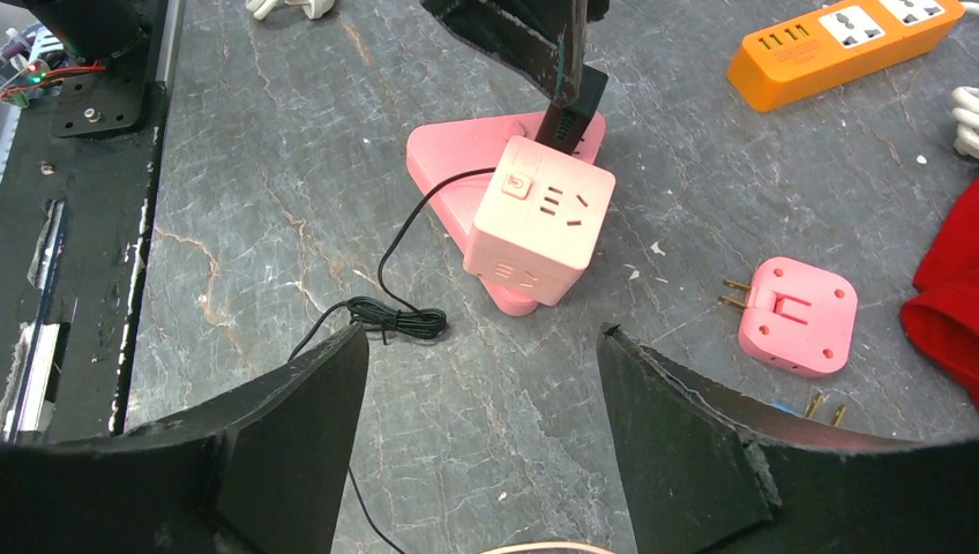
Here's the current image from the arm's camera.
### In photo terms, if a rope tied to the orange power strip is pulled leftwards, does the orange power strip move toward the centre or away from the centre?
toward the centre

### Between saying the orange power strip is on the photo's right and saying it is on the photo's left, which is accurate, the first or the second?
the first

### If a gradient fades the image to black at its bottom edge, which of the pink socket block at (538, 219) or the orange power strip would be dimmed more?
the pink socket block

